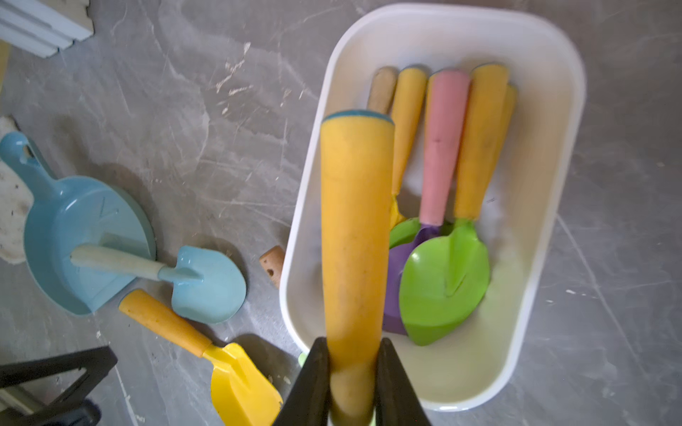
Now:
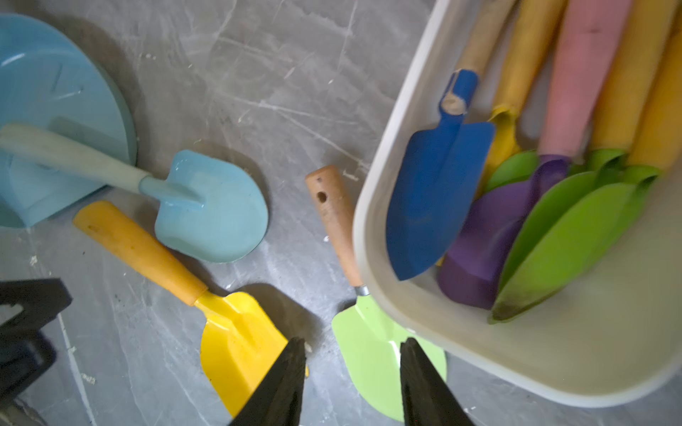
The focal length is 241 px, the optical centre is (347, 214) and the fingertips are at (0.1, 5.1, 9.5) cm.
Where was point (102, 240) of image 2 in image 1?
[137, 318]
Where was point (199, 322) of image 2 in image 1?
[208, 368]
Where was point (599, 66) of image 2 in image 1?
[445, 163]
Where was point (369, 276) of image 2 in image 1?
[293, 332]
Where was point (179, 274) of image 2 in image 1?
[190, 335]
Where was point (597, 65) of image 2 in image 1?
[444, 163]
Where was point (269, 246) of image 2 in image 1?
[250, 305]
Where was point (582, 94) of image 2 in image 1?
[437, 181]
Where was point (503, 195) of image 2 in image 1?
[394, 254]
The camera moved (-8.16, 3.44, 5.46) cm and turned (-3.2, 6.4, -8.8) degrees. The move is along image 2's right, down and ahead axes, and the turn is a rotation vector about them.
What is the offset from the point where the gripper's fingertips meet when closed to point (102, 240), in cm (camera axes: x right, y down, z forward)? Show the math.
Same point in image 1: (137, 318)
Lens distortion: small, but non-square pixels can throw off triangulation
Depth by eye ≈ 17.6 cm
Right of the camera ≈ -18.1 cm
Down from the camera ≈ 1.8 cm
From the fingertips = (right, down, depth) - fingertips = (-18.1, 1.8, 17.6) - (0.1, 5.1, 9.5) = (-18.2, -3.3, 8.1) cm
Between the fingers? no
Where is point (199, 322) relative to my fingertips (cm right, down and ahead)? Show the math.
Same point in image 1: (208, 368)
Lens distortion: small
With the camera's turn undone = (208, 368) rotated by (3.2, -6.4, 8.8) degrees = (152, 335)
Shift in x = 152 - 199 = -47 px
Pixels from centre = 152 - 347 = -195 px
Depth = (focal length · move right - pixels from centre · move ahead) / shift = (241 · (-8.16) - (-195) · 5.46) / (-47) = (-1966.56 - (-1064.7)) / (-47) = -901.86 / (-47) = 19.2 cm
Right of the camera ≈ -11.9 cm
Down from the camera ≈ 8.1 cm
From the fingertips = (right, down, depth) - fingertips = (-11.9, 8.1, 19.2) - (0.1, 5.1, 9.5) = (-12.0, 3.0, 9.7) cm
Between the fingers? no
